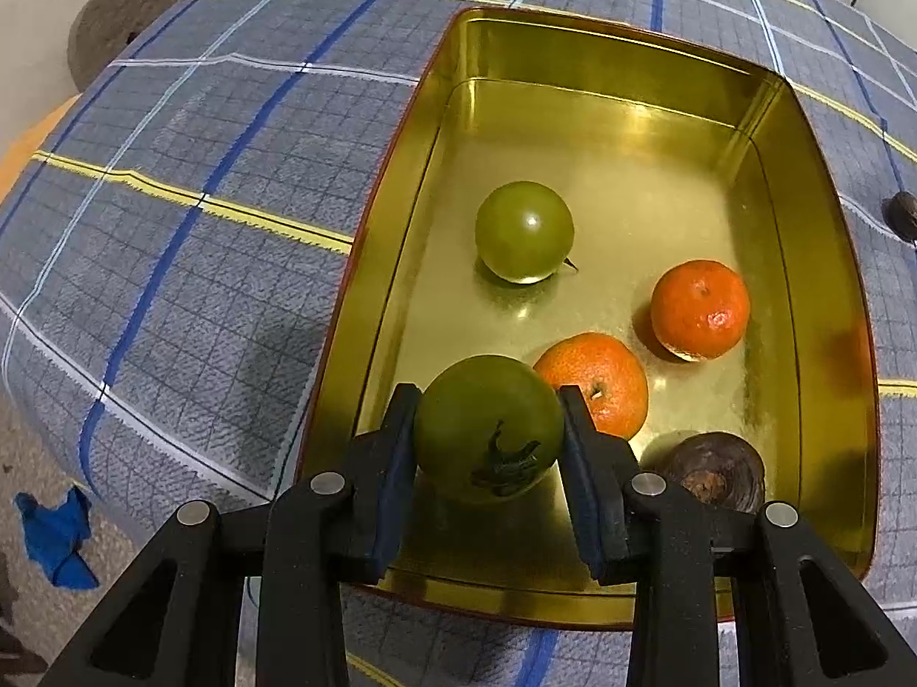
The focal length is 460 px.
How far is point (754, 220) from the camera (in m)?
0.20
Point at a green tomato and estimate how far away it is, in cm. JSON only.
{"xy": [488, 427], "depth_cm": 9.4}
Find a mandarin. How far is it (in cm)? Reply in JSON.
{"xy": [595, 385], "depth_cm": 12.8}
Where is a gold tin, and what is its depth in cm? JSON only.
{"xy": [832, 252], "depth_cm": 14.5}
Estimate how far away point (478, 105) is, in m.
0.22
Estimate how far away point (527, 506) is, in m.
0.14
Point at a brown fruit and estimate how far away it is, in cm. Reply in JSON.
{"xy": [718, 470], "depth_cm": 12.0}
